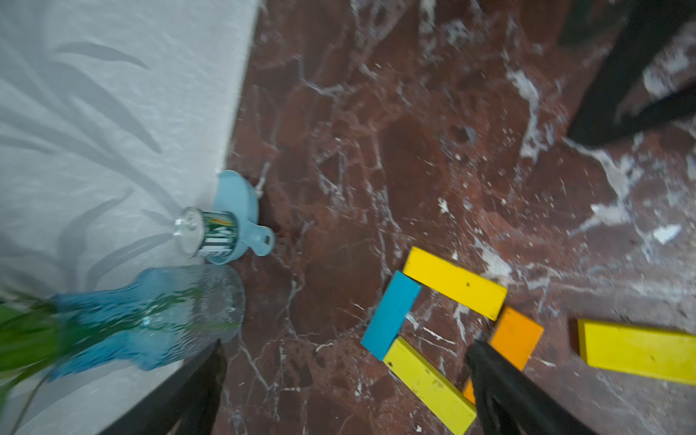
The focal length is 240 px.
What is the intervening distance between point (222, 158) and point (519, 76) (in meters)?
0.464

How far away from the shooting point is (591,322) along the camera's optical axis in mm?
195

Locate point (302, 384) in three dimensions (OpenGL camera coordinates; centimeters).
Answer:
(-5.9, -21.0, -32.5)

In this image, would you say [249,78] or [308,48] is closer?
[308,48]

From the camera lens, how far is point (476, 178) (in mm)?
252

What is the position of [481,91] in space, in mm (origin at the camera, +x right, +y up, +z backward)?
(144, 124, -258)

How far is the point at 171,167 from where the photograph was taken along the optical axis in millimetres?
420

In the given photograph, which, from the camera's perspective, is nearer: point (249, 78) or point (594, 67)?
point (594, 67)

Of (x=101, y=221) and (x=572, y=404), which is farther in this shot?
(x=101, y=221)

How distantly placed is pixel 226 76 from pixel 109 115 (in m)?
0.202

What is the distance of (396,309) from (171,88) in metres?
0.472

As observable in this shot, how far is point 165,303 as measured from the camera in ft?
1.004

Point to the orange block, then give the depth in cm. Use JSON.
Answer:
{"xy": [517, 335], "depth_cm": 21.1}

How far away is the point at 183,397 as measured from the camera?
7.2 cm

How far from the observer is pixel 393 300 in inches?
10.41

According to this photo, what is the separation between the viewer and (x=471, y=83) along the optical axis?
0.865 ft

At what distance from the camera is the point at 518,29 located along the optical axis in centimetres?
24.8

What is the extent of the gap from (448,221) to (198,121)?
45.3cm
